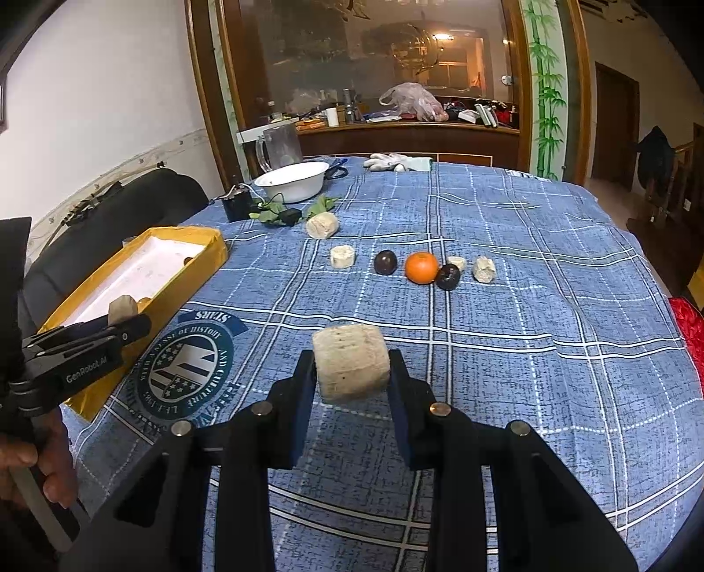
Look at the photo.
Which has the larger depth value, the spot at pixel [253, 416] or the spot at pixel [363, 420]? The spot at pixel [363, 420] sits farther back.
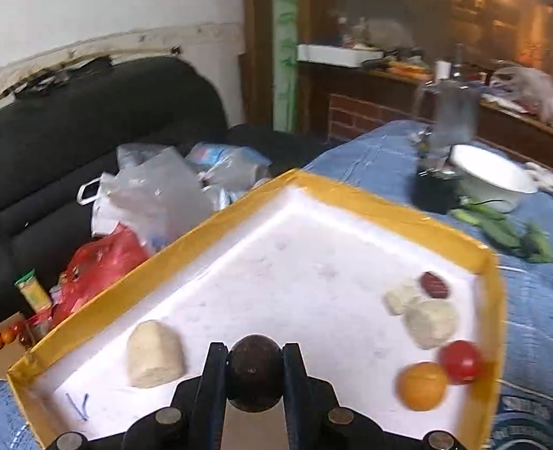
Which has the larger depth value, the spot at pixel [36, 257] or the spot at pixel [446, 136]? The spot at pixel [36, 257] sits farther back.
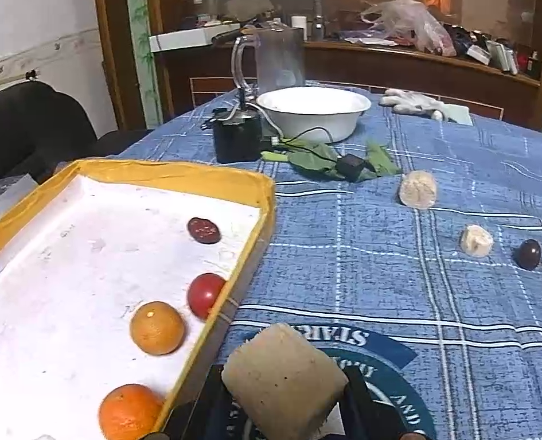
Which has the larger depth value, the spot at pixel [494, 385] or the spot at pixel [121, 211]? The spot at pixel [121, 211] sits farther back.
